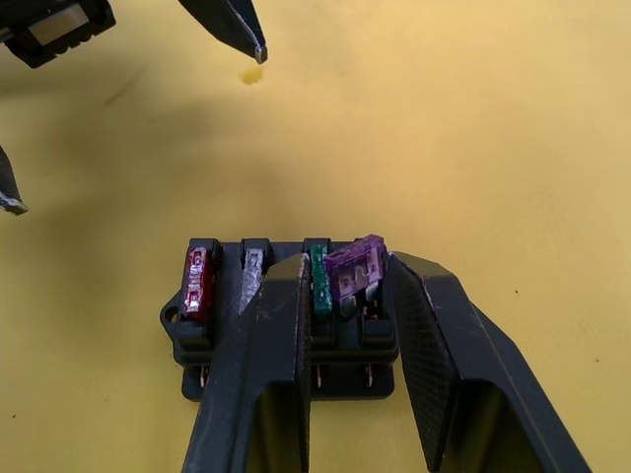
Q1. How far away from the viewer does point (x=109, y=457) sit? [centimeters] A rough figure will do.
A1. 10 centimeters

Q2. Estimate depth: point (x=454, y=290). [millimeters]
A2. 76 millimeters

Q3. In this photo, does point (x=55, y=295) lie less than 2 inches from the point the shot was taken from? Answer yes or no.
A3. no

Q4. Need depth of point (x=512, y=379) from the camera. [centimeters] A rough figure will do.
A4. 6 centimeters

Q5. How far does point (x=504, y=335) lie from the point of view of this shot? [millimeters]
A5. 67 millimeters

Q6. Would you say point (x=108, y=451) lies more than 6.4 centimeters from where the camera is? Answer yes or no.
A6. yes

